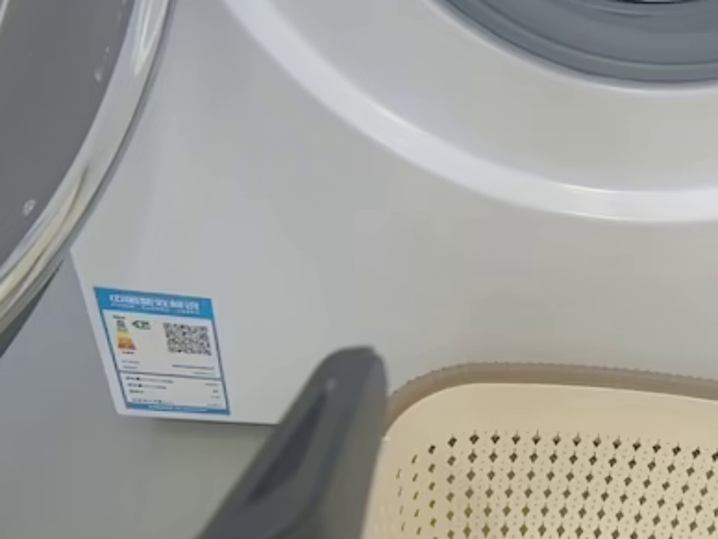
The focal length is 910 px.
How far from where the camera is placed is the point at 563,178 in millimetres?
476

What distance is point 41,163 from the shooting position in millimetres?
255

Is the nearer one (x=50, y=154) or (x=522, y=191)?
(x=50, y=154)

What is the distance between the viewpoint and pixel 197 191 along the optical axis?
1.636ft

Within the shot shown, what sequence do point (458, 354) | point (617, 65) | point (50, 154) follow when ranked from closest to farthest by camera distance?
point (50, 154), point (617, 65), point (458, 354)

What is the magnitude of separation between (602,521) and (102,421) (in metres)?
0.333

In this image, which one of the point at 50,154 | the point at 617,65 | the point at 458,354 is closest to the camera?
the point at 50,154

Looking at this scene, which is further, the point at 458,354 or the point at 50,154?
the point at 458,354

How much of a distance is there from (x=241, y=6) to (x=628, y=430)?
0.308m

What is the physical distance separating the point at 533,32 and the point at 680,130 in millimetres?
95

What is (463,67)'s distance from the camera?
1.449 feet

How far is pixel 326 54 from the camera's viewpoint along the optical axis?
0.446 metres

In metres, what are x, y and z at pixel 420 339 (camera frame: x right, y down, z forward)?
(0.038, 0.043, 0.551)

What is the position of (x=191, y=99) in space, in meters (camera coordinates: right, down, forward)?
(-0.077, -0.081, 0.459)

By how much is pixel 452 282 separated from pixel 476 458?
4.05 inches

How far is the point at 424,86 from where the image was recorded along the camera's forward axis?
45.1 cm

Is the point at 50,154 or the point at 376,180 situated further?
the point at 376,180

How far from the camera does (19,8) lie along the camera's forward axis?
0.282 meters

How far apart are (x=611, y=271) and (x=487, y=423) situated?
0.360 ft

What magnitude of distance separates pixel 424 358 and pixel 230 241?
0.134 m

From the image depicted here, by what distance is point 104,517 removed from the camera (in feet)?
1.987

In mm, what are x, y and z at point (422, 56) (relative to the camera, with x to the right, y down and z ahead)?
(30, -102, 440)

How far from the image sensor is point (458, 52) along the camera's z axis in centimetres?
43.7
